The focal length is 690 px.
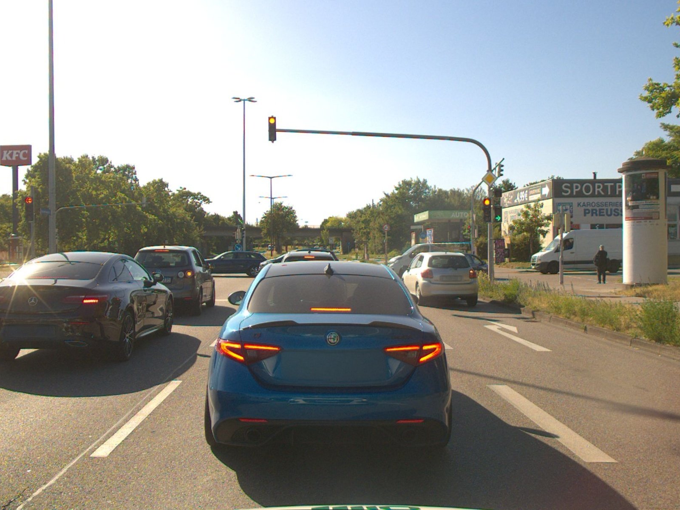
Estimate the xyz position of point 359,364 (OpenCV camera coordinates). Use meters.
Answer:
(0.13, 0.70, 4.59)

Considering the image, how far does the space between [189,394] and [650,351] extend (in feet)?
25.5

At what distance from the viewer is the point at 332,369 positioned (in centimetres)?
457

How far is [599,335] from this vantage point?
13386 mm

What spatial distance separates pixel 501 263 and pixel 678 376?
46572 millimetres

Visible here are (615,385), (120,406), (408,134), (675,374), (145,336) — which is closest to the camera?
(120,406)

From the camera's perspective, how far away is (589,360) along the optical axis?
10.2 metres

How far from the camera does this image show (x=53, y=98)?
83.1ft

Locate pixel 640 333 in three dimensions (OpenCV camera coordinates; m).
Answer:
(5.27, 1.31, 12.12)

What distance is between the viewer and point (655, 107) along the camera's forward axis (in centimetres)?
2607

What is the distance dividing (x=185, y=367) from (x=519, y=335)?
22.4 ft

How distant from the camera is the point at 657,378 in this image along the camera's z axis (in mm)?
8727

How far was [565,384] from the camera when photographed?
8.19 m

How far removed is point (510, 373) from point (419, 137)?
16.9 metres

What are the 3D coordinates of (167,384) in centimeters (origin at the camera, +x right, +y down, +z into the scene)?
(-196, 141, 777)

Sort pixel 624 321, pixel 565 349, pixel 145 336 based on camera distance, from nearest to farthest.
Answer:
1. pixel 145 336
2. pixel 565 349
3. pixel 624 321

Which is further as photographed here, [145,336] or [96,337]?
[145,336]

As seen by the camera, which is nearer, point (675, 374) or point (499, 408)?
point (499, 408)

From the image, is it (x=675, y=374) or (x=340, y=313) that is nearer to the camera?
(x=340, y=313)

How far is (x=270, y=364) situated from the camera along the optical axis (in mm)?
4563

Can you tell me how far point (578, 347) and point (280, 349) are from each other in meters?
8.21

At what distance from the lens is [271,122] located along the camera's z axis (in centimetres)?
2433

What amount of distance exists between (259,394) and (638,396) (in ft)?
16.2
